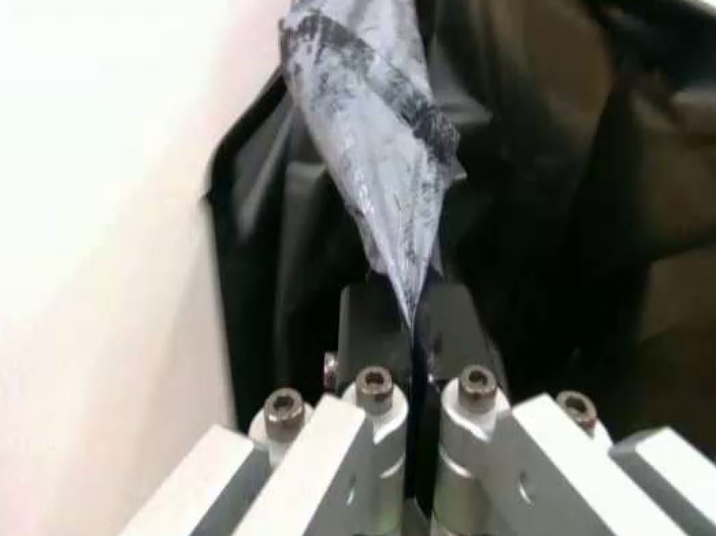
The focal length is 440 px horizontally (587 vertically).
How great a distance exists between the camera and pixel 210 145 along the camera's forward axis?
0.29 metres

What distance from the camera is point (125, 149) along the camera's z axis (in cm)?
26.5

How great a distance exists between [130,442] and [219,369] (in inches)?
2.58

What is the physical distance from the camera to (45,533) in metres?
0.28

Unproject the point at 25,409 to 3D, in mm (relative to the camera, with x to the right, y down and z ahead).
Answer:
(-197, 63, 261)

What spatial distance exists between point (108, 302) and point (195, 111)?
0.10m

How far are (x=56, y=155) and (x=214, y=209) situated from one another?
0.09 m

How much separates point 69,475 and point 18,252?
0.11 m

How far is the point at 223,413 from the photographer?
12.58 inches

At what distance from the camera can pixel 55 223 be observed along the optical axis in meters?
0.25

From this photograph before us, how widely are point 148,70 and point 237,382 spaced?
0.16m

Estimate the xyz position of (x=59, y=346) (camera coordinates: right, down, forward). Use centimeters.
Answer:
(-17.9, 3.5, 26.5)

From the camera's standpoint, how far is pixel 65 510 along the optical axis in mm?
279

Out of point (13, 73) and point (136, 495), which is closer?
point (13, 73)

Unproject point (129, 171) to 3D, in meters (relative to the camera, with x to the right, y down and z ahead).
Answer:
(-0.138, -0.044, 0.268)

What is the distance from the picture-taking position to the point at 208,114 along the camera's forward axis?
0.934ft

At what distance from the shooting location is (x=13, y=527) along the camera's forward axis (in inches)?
10.52

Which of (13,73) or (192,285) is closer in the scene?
(13,73)

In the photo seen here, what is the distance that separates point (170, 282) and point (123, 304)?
29 millimetres

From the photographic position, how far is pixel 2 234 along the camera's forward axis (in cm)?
24.3
